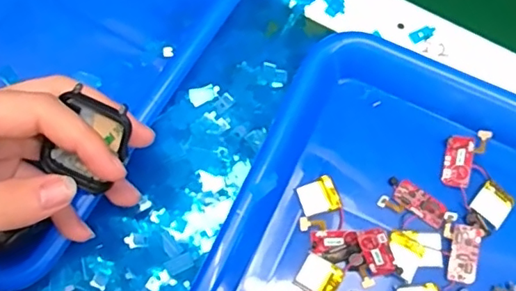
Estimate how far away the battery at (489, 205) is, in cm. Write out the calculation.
Edges: (512, 196), (486, 228)
True size: about 2.3 cm
Apparent size = sqrt((512 - 486)^2 + (228 - 196)^2) = 41 px
Focal length: about 550 px
Depth = focal length * true size / apparent size = 550 * 2.3 / 41 = 30.9 cm
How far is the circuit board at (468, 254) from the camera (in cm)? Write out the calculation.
Edges: (469, 225), (458, 282)
True size: about 3.1 cm
Apparent size = sqrt((469 - 458)^2 + (282 - 225)^2) = 58 px
Depth = focal length * true size / apparent size = 550 * 3.1 / 58 = 29.4 cm
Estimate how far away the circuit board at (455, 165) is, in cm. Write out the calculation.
Edges: (462, 135), (454, 187)
True size: about 3.0 cm
Apparent size = sqrt((462 - 454)^2 + (187 - 135)^2) = 53 px
Depth = focal length * true size / apparent size = 550 * 3.0 / 53 = 31.1 cm
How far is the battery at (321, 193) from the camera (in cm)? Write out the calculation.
Edges: (299, 203), (336, 190)
True size: about 2.2 cm
Apparent size = sqrt((336 - 299)^2 + (203 - 190)^2) = 39 px
Depth = focal length * true size / apparent size = 550 * 2.2 / 39 = 31.0 cm
